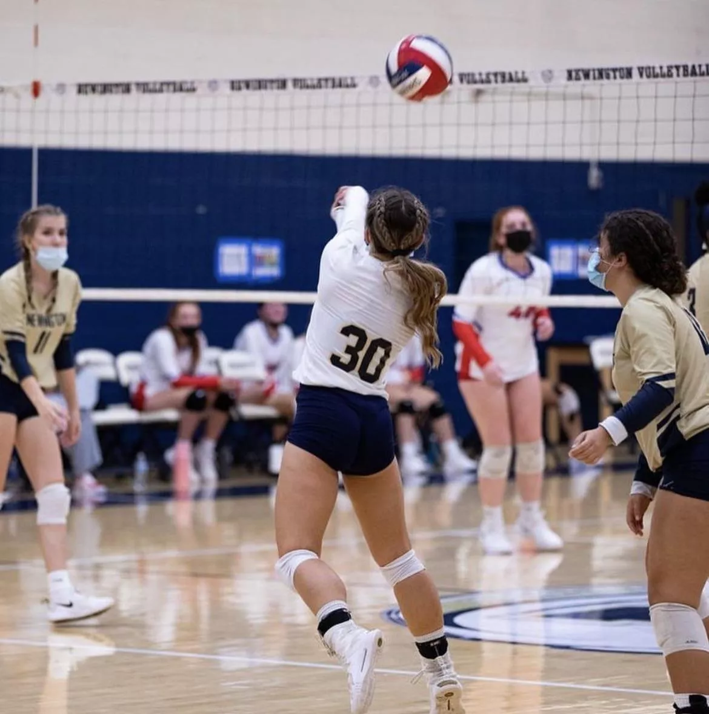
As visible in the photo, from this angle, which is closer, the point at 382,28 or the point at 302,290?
the point at 382,28

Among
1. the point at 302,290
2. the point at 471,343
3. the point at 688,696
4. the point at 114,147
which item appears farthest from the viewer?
the point at 302,290

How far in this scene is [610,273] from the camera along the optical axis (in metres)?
8.18

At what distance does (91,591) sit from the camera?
46.3ft

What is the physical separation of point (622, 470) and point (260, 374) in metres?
3.49

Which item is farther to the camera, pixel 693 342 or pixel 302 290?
pixel 302 290

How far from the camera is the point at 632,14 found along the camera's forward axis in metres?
14.9

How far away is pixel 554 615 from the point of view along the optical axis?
1276 cm

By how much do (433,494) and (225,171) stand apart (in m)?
5.83

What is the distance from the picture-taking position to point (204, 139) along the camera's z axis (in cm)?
2126

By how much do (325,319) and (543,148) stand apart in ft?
27.9

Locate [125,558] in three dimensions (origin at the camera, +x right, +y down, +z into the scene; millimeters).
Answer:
(-1279, 1124, 16297)

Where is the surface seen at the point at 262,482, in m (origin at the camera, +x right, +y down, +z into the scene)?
(-0.78, 1.07, 24.91)

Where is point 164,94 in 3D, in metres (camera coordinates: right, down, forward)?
(-1.10, -1.53, 16.98)

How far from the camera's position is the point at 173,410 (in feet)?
82.2

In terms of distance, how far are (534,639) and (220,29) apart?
23.1 feet

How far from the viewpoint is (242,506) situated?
2147cm

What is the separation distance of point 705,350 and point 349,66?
9.46m

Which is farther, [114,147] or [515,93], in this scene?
[114,147]

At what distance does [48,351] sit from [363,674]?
191 inches

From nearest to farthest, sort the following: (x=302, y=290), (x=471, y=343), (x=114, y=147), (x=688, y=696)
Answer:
(x=688, y=696), (x=471, y=343), (x=114, y=147), (x=302, y=290)

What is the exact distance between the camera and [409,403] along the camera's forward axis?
85.8 feet

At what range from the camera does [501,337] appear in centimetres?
1665
